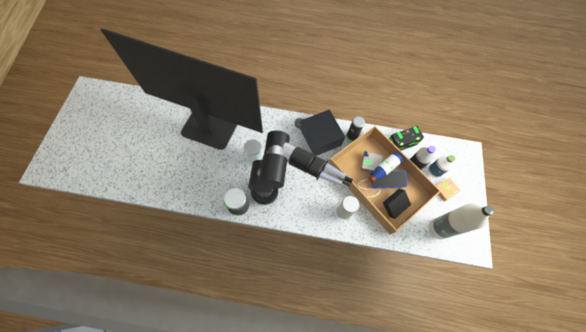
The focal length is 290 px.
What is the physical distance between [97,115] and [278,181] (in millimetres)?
975

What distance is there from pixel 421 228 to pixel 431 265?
26.95 inches

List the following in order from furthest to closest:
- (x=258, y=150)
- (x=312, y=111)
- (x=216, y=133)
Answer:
(x=312, y=111) > (x=216, y=133) > (x=258, y=150)

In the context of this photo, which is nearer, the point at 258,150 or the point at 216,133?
the point at 258,150

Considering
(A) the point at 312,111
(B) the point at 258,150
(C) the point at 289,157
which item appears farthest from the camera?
(A) the point at 312,111

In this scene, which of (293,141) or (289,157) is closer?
(289,157)

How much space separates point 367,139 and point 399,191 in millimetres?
288

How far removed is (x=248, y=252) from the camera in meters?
1.70

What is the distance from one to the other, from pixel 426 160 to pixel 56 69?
2578 mm

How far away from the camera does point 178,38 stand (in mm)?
2303

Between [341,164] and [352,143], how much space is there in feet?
0.34

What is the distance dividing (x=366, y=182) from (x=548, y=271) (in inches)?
54.75

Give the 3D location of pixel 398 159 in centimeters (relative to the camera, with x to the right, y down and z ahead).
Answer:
(43.2, -2.7, 119.3)

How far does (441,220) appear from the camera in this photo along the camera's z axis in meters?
1.08

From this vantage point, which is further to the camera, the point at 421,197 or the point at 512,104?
the point at 512,104

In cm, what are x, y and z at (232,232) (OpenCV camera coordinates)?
(-36.1, 39.8, 173.7)

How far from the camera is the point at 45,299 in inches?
26.38

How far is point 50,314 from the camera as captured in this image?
0.59m

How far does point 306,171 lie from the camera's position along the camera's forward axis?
1027 mm

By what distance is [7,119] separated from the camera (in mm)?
1977

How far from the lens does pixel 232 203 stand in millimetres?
1086

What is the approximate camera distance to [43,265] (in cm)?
163.2

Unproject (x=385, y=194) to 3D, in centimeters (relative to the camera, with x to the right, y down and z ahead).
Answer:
(39.2, 11.8, 122.8)
